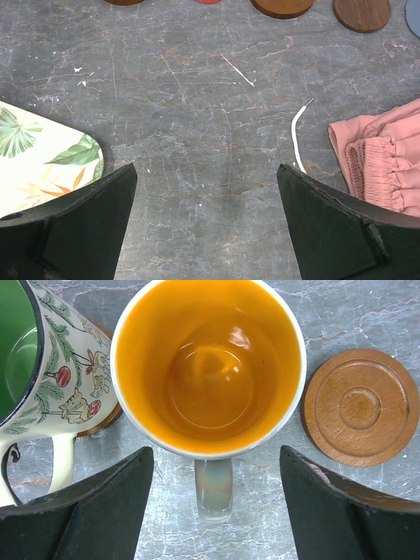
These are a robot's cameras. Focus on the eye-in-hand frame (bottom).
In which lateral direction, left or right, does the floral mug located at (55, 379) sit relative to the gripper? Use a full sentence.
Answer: Horizontally, the floral mug located at (55, 379) is offset from the gripper to the left.
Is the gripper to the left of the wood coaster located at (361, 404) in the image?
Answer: Yes.
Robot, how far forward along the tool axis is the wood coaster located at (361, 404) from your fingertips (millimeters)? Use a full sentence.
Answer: The axial distance from the jaws to the wood coaster located at (361, 404) is 80mm.
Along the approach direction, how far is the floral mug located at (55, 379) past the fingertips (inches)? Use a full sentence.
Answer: The approach-axis offset between the TCP and the floral mug located at (55, 379) is 0.7in.
